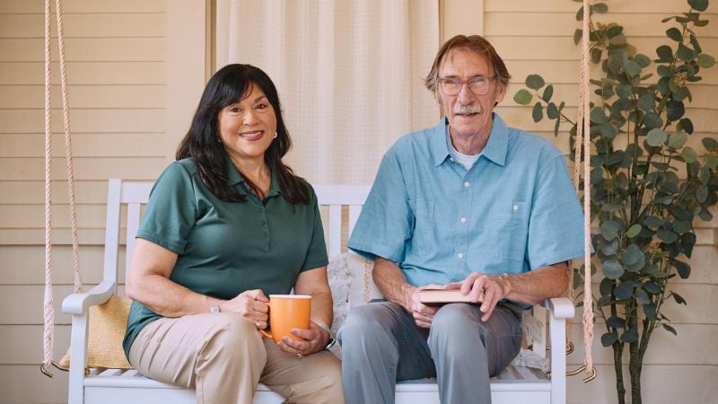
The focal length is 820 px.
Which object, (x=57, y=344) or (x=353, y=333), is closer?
(x=353, y=333)

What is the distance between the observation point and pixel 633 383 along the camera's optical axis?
10.1 ft

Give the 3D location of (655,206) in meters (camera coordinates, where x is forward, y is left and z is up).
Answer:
(3.04, -1.09, -0.01)

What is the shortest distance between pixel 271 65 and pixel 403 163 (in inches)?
30.2

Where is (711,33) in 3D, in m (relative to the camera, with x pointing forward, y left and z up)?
(3.19, -1.36, 0.65)

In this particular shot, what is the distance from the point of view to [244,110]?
2201 millimetres

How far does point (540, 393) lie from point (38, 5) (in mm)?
2309

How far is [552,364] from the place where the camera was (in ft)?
6.66

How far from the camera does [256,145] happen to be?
220 centimetres

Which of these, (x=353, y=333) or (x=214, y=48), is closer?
(x=353, y=333)

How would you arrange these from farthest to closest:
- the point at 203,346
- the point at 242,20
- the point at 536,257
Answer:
the point at 242,20, the point at 536,257, the point at 203,346

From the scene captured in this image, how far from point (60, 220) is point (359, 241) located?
1.33 m

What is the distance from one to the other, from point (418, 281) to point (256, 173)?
21.4 inches

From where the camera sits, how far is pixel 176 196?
2086 mm

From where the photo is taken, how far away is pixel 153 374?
1.99 metres

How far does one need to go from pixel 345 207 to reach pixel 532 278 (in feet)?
3.31

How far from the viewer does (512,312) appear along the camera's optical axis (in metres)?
2.20

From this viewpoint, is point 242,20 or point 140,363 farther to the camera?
point 242,20

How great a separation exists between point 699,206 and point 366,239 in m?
1.41

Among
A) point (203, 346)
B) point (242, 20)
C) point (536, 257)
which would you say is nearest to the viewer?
point (203, 346)

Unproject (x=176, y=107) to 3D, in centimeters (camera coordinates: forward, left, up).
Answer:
(305, 68, 35)

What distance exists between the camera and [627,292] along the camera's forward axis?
2.95 metres

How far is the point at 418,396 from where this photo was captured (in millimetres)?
1990
